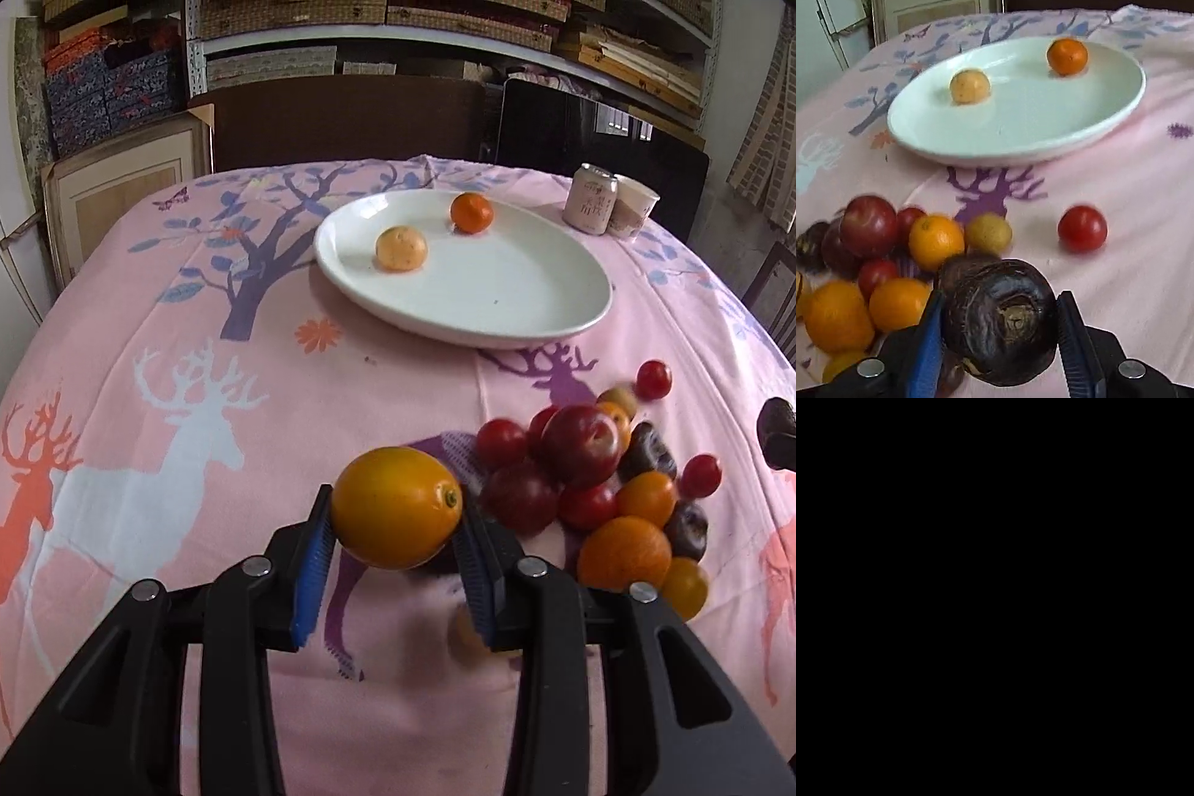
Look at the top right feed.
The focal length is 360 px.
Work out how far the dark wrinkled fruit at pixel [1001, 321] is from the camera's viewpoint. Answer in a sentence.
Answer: It's 10.4 centimetres away.
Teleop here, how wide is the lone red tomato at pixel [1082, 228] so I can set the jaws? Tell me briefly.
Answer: About 3.1 centimetres.
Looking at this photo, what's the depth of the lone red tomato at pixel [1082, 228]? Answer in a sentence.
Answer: Its depth is about 20.7 centimetres.
